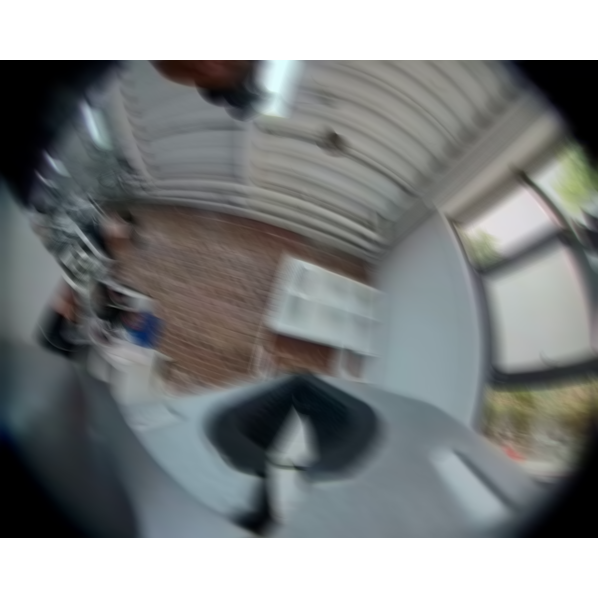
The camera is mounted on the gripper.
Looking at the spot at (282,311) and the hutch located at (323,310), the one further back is the hutch located at (323,310).
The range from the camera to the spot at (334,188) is one hundred thirty-seven centimetres.
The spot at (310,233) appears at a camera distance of one hundred seventy-two centimetres.
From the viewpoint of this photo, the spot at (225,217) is one hundred fifty-three centimetres away.
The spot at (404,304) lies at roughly one hundred sixteen centimetres from the camera.
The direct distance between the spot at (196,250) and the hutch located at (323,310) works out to one hundred fifty-four centimetres.
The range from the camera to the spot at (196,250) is one hundred thirty-two centimetres.
